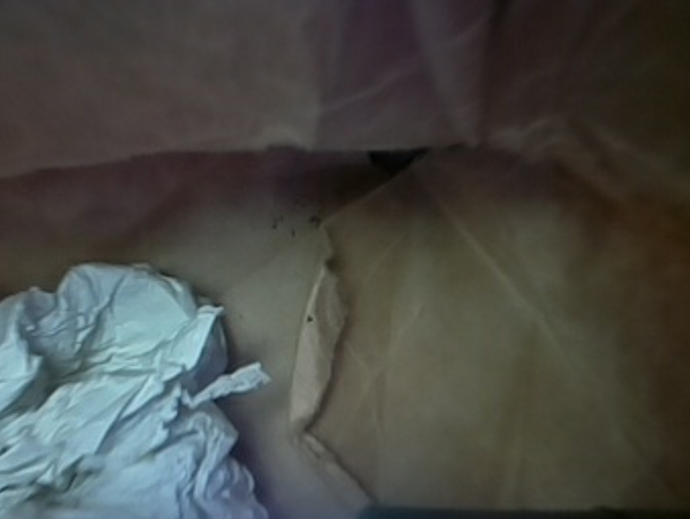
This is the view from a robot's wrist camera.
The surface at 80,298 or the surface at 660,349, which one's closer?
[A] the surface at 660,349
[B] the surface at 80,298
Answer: [B] the surface at 80,298
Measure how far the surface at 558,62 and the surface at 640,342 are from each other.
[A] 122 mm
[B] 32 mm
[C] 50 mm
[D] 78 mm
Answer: [D] 78 mm
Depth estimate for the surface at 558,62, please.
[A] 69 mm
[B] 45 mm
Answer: [A] 69 mm
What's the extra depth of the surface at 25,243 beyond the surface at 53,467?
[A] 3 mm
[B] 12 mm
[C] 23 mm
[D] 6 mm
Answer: [C] 23 mm
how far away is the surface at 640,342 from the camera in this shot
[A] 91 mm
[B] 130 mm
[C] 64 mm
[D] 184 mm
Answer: [B] 130 mm
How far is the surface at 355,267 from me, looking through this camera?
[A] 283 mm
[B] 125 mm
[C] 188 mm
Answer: [B] 125 mm
